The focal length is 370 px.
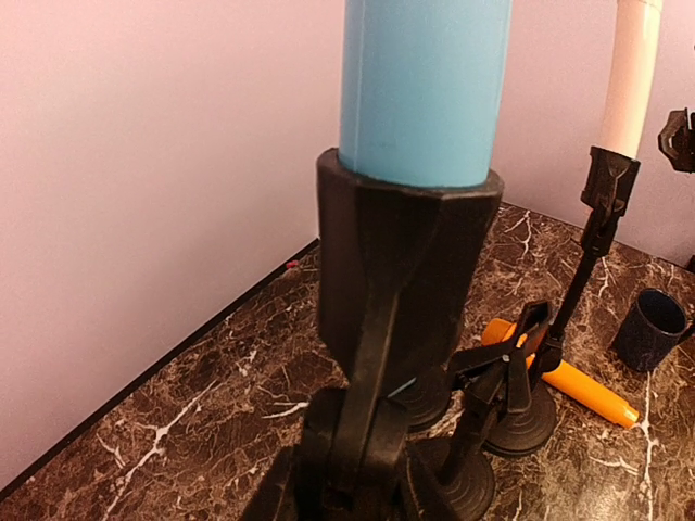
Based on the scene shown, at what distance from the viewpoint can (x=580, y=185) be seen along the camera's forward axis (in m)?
0.679

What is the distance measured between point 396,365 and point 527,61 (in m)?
0.791

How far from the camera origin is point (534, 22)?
558 millimetres

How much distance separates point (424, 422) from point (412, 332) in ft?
1.171

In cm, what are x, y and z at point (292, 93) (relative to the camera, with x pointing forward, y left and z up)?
(53.9, 7.1, 26.2)

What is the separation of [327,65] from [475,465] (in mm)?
616

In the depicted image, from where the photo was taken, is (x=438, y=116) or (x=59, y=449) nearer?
(x=438, y=116)

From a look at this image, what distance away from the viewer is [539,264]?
0.583m

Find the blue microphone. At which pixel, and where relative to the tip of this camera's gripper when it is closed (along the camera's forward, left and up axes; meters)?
(424, 87), offset (-0.037, -0.012, 0.083)

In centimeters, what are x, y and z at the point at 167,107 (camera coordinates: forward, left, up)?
(39.0, 20.5, 18.5)

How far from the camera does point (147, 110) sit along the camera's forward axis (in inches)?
14.53

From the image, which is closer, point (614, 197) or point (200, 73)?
point (614, 197)

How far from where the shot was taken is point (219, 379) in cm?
45.3

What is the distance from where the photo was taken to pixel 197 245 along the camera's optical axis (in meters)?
0.498

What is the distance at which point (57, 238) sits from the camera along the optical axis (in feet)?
1.081

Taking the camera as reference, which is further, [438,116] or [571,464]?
[571,464]

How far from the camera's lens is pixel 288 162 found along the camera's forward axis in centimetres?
58.6

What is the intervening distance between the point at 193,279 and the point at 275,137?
0.808 ft
